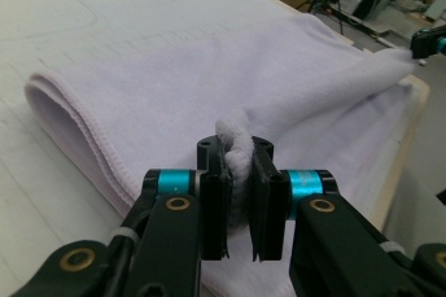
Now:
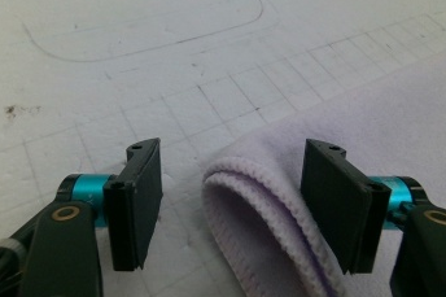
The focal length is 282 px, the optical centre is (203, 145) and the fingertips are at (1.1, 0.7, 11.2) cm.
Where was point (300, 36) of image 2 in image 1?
[122, 34]
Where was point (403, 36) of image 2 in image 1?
[199, 34]
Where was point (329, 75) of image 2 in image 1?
[138, 52]
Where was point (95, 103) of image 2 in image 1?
out of view
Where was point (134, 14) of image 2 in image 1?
out of view
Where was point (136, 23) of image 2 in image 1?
out of view
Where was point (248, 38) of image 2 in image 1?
[82, 35]
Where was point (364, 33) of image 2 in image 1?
[172, 32]
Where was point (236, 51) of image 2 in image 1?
[72, 41]
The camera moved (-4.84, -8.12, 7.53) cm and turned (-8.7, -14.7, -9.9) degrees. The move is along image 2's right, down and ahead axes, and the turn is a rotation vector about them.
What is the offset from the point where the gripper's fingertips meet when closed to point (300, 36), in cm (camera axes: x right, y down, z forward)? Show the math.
Same point in image 1: (122, 34)
Lens distortion: small
Without the rotation = (122, 34) rotated by (8.7, 14.7, 9.9) degrees = (218, -21)
Shift in x = 218 - 300 = -82 px
Pixels from centre = 218 - 203 = 15 px
Depth = (focal length · move right - pixels from centre · move ahead) / shift = (282 · (-4.84) - 15 · 7.53) / (-82) = (-1364.88 - 112.95) / (-82) = -1477.83 / (-82) = 18.0 cm
Right of the camera = (x - centre x) · depth / focal length = (300 - 203) · 18.0 / 282 = 6.2 cm
Down from the camera = (y - centre y) · depth / focal length = (36 - 145) · 18.0 / 282 = -7.0 cm
From the fingertips = (right, down, depth) - fingertips = (6.2, -7.0, 18.0) - (1.1, 0.7, 11.2) = (5.1, -7.7, 6.8) cm
Is that point where the fingertips would close? no
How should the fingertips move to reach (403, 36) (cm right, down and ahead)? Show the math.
Same point in image 1: (199, 34)
Lens distortion: small
Without the rotation = (199, 34) rotated by (8.7, 14.7, 9.9) degrees = (301, -17)
Shift in x = 301 - 403 = -102 px
Pixels from centre = 301 - 203 = 98 px
Depth = (focal length · move right - pixels from centre · move ahead) / shift = (282 · (-4.84) - 98 · 7.53) / (-102) = (-1364.88 - 737.94) / (-102) = -2102.82 / (-102) = 20.6 cm
Right of the camera ≈ 14.8 cm
Down from the camera ≈ -8.0 cm
From the fingertips = (right, down, depth) - fingertips = (14.8, -8.0, 20.6) - (1.1, 0.7, 11.2) = (13.7, -8.7, 9.4) cm
Is that point where the fingertips would close? no
